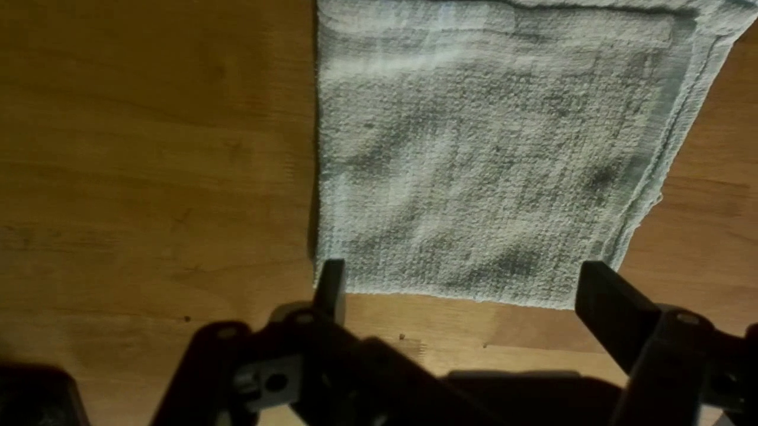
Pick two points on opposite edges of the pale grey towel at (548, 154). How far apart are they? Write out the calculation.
Physical span: about 20.4 cm
Endpoints: (320, 154), (675, 154)
Apparent span = 675 - 320 = 355 px
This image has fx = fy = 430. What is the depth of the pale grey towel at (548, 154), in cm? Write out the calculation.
Depth = focal length * physical span / apparent span = 430 * 20.4 / 355 = 24.7 cm
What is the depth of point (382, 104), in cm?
23.3
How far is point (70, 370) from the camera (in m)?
0.352
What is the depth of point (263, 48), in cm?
22.7
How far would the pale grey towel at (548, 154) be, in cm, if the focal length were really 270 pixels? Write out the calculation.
Depth = focal length * physical span / apparent span = 270 * 20.4 / 355 = 15.5 cm
